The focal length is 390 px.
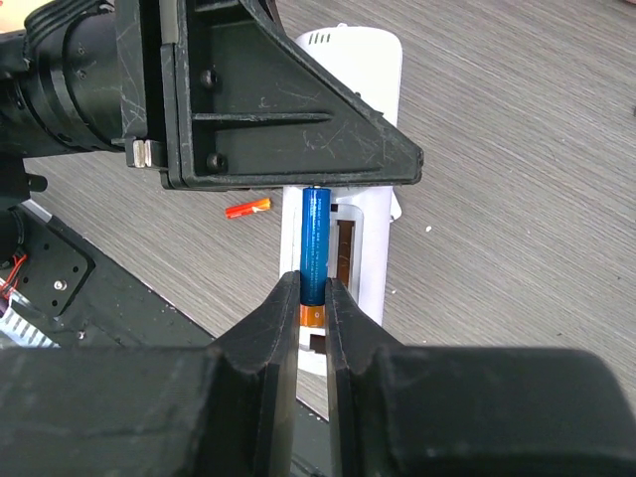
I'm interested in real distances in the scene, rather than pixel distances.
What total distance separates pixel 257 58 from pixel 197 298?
271 millimetres

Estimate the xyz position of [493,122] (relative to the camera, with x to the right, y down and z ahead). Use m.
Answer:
(0.148, -0.099, 0.330)

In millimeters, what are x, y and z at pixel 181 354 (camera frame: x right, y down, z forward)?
(-12, 10, 34)

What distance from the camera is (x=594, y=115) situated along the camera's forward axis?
1.043 feet

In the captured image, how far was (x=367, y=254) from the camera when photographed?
15.1cm

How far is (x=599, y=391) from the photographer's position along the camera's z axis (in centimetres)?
3.3

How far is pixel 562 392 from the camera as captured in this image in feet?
0.106

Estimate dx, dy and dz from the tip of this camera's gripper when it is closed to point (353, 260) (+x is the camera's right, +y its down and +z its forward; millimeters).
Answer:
(16, -9, 3)

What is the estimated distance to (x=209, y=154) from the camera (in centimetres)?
14.1

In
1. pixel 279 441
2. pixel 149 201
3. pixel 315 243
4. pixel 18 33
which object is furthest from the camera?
pixel 149 201

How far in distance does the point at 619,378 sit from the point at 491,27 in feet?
1.013

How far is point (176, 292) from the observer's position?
1.205 ft

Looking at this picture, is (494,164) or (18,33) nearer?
(18,33)

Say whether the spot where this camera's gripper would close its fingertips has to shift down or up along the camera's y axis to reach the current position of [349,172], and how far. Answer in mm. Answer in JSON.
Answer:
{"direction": "up", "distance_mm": 41}

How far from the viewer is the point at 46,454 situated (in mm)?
29

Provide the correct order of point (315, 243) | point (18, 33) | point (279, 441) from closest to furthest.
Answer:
point (279, 441) < point (315, 243) < point (18, 33)

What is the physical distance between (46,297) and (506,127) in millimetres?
457

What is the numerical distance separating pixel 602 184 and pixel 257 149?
12.09 inches

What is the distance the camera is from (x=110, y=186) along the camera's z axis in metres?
0.382

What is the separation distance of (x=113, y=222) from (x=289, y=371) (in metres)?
0.351

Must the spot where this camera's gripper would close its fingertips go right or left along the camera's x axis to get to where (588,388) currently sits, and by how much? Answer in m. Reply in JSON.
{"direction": "right", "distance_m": 0.026}

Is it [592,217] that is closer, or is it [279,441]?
[279,441]

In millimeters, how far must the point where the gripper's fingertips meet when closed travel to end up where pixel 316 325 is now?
16

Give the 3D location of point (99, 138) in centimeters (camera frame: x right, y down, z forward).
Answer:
(-9.5, -4.3, 16.7)

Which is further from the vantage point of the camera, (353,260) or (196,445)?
(353,260)

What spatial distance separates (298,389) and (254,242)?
0.137 metres

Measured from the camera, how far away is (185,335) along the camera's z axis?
0.363 m
